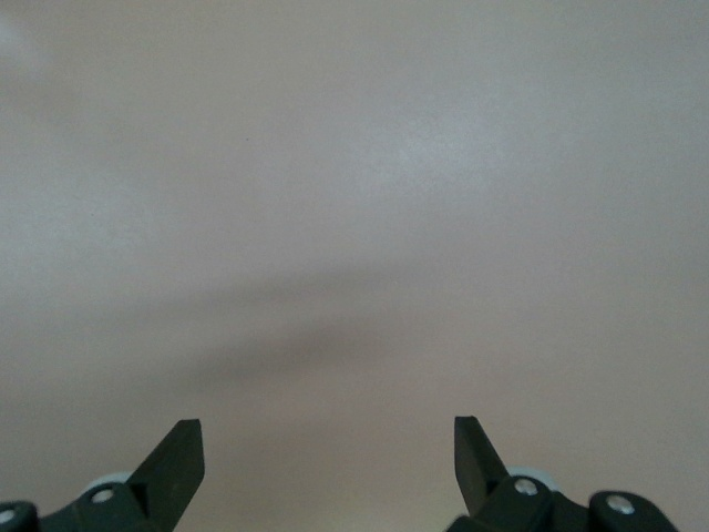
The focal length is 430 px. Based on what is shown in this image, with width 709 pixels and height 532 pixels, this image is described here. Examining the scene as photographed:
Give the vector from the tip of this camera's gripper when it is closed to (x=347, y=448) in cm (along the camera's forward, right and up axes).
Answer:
(47.8, -0.4, -21.1)

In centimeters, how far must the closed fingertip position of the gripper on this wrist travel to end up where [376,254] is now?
44.3

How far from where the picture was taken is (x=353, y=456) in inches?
25.32

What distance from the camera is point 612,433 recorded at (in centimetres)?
62.3

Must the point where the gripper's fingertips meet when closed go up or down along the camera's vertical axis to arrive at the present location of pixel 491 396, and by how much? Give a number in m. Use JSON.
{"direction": "down", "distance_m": 0.127}

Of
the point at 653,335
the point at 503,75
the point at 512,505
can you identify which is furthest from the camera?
the point at 653,335

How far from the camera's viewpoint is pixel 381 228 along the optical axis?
593mm

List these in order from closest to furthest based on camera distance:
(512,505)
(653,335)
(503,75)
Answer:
(512,505)
(503,75)
(653,335)

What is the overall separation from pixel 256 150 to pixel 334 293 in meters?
0.224

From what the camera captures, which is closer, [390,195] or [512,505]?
[512,505]

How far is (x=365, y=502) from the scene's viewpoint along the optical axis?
0.654m

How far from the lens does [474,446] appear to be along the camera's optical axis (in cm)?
12.5

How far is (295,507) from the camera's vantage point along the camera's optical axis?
659 millimetres

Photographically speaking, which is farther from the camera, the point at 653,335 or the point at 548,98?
the point at 653,335

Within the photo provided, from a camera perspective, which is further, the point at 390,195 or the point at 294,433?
the point at 294,433

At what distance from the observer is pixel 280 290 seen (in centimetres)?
61.0

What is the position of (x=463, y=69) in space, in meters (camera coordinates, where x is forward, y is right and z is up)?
(0.558, 0.139, 0.260)

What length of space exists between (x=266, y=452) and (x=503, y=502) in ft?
2.019

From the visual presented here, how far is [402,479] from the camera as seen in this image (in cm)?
64.6

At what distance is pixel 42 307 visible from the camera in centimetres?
62.6

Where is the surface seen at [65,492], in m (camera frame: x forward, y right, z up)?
(0.662, -0.454, -0.350)

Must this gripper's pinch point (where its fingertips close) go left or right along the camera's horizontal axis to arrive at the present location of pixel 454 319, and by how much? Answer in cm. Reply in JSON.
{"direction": "right", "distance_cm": 14.9}

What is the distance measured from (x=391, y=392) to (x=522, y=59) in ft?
1.604

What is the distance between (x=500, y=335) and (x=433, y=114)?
0.319 meters

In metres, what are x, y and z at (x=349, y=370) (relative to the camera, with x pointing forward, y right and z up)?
(0.624, -0.011, -0.150)

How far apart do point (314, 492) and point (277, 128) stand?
541mm

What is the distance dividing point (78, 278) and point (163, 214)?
16.2 centimetres
